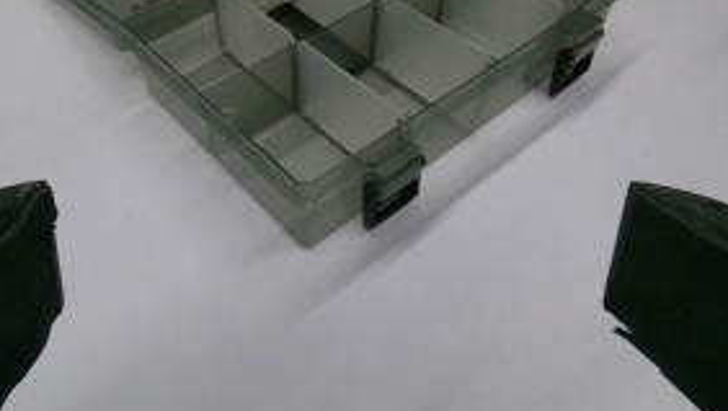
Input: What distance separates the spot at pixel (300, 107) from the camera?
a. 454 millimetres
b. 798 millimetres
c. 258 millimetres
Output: c.
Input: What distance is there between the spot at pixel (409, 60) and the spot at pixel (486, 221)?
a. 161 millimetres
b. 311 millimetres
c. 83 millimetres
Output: c.
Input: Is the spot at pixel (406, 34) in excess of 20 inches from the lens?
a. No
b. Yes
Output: a.
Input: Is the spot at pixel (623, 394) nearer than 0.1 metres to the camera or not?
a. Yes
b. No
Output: b.
